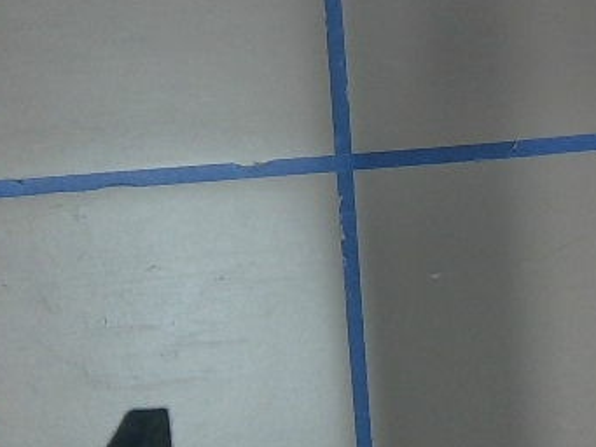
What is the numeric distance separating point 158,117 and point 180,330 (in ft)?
0.423

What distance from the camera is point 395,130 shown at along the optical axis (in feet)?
1.553

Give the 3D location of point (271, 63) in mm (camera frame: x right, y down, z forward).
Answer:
(-15, -91, 468)

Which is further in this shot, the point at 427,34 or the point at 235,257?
the point at 235,257

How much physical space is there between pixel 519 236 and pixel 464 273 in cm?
4.0

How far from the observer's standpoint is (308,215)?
0.486 meters

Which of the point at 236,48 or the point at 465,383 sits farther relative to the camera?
the point at 465,383

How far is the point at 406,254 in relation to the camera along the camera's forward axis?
48.8 cm

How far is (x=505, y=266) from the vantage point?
48.8cm

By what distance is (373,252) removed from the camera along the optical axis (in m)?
0.489

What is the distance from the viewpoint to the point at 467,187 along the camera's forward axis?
1.571 ft

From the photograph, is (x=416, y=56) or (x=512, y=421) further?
(x=512, y=421)

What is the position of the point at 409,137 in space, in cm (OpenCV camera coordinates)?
(6.5, -5.0, 47.4)

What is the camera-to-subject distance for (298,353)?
19.82 inches

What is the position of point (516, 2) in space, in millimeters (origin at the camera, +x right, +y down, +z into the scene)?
(124, -125, 456)

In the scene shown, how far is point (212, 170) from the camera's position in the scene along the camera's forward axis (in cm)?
48.2

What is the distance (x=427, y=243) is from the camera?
487 millimetres

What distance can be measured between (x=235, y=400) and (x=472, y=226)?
0.182m

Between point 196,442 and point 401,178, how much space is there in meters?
0.209

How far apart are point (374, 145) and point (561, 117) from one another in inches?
4.35

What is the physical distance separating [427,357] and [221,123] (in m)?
0.189
